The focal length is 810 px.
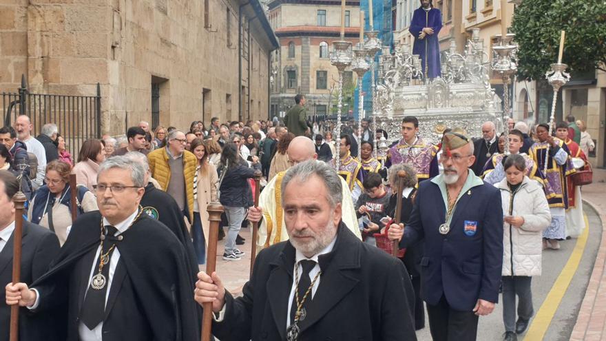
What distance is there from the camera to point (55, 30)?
1289 cm

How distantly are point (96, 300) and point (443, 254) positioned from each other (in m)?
2.45

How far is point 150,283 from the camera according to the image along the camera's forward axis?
14.1 ft

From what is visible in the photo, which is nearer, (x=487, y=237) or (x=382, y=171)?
(x=487, y=237)

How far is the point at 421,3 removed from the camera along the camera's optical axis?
19297mm

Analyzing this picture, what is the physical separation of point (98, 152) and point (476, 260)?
176 inches

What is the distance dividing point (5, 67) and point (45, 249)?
9.24 m

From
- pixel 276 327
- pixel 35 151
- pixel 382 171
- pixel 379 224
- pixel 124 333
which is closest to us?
pixel 276 327

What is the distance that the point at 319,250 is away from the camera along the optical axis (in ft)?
10.4

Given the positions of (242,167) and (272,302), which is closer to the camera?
(272,302)

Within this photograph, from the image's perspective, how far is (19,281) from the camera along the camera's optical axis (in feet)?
14.7

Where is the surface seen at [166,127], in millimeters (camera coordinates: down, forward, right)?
(-1024, 19094, -3227)

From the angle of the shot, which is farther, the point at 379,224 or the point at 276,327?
the point at 379,224

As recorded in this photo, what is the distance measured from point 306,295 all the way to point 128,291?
1403 millimetres

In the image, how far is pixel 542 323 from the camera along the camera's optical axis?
786 centimetres

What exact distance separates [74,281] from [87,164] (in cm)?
430

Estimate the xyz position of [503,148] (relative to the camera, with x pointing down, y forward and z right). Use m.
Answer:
(-0.31, 11.42, 2.83)

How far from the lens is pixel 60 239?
6551 millimetres

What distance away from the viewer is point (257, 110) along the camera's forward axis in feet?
157

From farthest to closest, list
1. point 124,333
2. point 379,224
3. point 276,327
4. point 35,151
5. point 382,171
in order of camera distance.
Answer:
1. point 382,171
2. point 35,151
3. point 379,224
4. point 124,333
5. point 276,327

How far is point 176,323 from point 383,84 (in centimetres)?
1567

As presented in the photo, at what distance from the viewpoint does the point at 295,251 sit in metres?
3.27

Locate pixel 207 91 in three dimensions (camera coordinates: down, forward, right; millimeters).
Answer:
(-2572, 26266, -3098)
